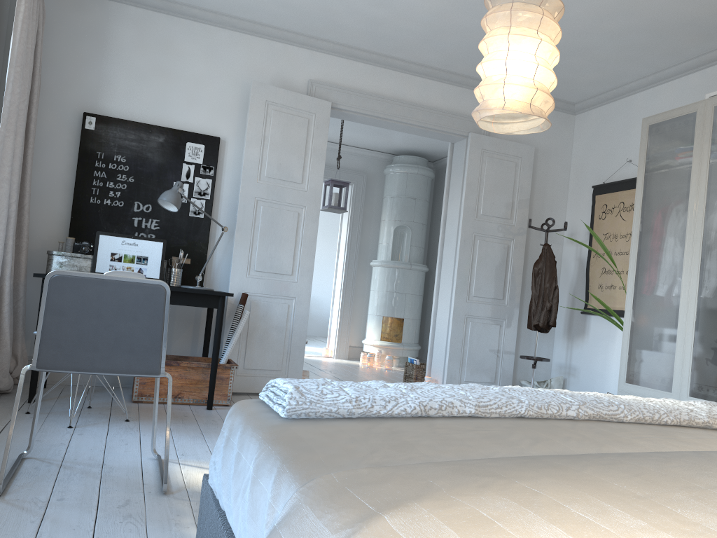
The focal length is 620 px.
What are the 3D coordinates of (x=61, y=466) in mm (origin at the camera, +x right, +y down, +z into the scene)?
(-1204, 757, 2521)

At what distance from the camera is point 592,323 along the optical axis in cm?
535

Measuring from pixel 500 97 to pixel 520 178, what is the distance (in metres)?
3.21

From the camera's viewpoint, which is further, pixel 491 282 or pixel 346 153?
pixel 346 153

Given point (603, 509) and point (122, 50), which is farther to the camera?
point (122, 50)

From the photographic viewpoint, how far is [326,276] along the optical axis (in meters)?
12.4

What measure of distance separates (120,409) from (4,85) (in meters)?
2.36

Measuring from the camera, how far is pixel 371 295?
8.11 metres

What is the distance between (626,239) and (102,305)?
4.20 m

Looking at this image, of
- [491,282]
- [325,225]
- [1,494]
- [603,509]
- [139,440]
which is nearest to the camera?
[603,509]

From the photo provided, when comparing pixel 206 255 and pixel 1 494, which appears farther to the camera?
pixel 206 255

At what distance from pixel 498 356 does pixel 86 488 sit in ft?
12.8

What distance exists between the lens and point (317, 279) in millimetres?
12293

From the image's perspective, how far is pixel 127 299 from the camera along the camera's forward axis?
7.42 feet

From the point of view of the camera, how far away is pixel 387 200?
8.11 metres

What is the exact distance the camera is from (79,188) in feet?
14.2

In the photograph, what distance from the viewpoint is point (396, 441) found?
115 cm

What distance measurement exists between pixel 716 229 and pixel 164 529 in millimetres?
5409

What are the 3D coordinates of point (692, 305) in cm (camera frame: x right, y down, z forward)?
(191, 14, 355)

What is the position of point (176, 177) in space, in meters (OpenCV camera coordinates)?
(-1.34, -0.75, 4.56)

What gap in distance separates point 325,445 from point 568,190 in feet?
17.3

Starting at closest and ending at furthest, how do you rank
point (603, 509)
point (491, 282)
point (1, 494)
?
point (603, 509), point (1, 494), point (491, 282)

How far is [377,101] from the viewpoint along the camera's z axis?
5125 mm
